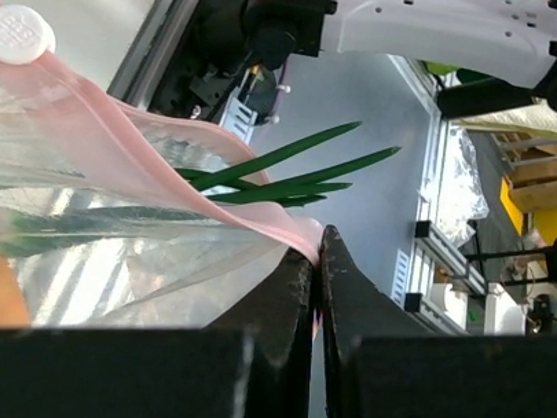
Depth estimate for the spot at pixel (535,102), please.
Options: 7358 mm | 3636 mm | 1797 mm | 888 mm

888 mm

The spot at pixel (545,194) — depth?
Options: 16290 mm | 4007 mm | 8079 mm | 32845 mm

4007 mm

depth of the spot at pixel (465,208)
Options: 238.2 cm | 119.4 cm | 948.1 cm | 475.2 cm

119.4 cm

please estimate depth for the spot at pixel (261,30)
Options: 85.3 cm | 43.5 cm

43.5 cm

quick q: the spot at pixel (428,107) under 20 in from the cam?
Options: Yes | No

No

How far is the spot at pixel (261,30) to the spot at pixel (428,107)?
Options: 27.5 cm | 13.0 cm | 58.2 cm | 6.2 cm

58.2 cm

